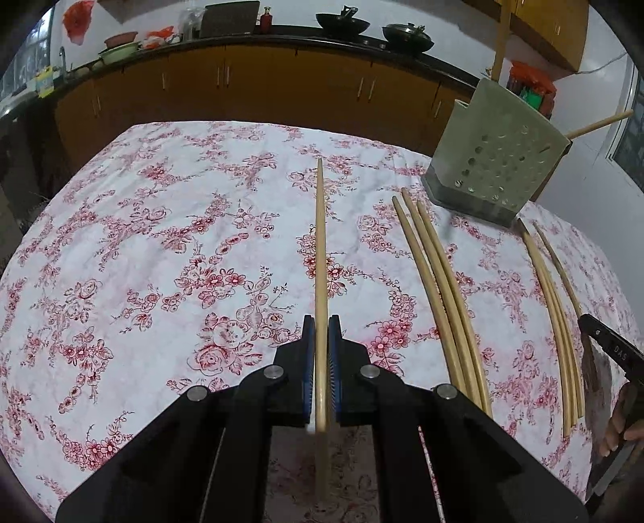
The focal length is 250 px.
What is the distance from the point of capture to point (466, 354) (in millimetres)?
130

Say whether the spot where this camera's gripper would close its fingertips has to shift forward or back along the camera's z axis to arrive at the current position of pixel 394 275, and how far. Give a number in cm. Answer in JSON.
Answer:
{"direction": "forward", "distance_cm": 3.5}

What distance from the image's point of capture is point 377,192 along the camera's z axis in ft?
0.745

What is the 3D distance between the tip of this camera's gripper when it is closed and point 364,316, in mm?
29

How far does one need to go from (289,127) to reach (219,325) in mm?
276

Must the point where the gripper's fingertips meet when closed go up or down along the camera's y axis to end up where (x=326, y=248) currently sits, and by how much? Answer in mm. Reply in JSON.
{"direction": "up", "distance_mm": 44}

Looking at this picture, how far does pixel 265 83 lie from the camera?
103.5cm

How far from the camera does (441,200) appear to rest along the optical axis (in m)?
0.236

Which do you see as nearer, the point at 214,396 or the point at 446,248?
the point at 214,396

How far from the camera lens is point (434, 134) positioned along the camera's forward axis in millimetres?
1197

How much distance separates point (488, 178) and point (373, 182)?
125 mm

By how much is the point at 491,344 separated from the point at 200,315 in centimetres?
19.2

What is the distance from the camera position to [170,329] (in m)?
0.114

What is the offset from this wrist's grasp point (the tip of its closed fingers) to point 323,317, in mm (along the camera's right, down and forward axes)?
(1, -4, 2)

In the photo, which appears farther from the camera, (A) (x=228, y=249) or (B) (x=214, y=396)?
(A) (x=228, y=249)

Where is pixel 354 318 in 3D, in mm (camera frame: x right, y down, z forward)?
(19, 33, 141)

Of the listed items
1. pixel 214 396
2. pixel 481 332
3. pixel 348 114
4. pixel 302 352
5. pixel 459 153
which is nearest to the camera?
pixel 214 396

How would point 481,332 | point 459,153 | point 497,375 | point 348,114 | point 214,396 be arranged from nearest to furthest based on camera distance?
1. point 214,396
2. point 497,375
3. point 481,332
4. point 459,153
5. point 348,114

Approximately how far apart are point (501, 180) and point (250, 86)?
132.4 centimetres

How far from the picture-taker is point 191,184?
0.193 metres

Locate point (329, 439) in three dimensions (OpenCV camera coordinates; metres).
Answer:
(0.004, 0.084, 0.096)

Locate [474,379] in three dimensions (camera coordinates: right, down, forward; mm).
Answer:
(94, 73, 119)

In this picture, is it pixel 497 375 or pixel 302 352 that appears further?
pixel 497 375

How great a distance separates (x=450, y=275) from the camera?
6.72 inches

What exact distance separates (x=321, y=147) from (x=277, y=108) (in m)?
1.155

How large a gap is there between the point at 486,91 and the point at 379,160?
15.5 cm

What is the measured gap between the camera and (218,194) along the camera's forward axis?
18.8 cm
